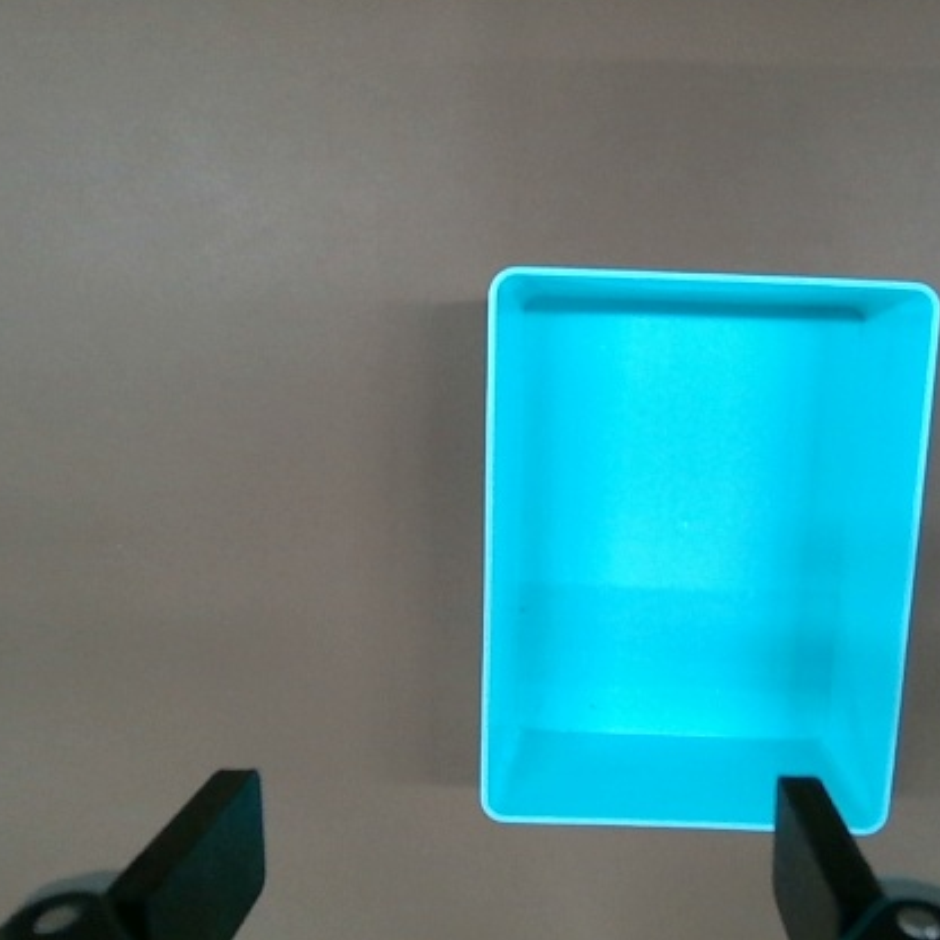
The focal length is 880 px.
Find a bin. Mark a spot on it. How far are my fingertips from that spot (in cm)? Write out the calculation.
Where the fingertips would meet: pixel (526, 794), depth ≈ 16.4 cm
Bin: pixel (692, 541), depth ≈ 57.7 cm
Ahead = object depth - fingertip depth = 57.7 - 16.4 = 41.3 cm
Right of the fingertips ≈ 8.2 cm
Down from the fingertips ≈ -1.7 cm
Distance = √(ahead² + right² + down²) = √(41.3² + 8.2² + (-1.7)²) = 42.1 cm
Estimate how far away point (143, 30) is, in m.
0.534
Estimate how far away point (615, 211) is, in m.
0.547
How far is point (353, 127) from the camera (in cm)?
54.1
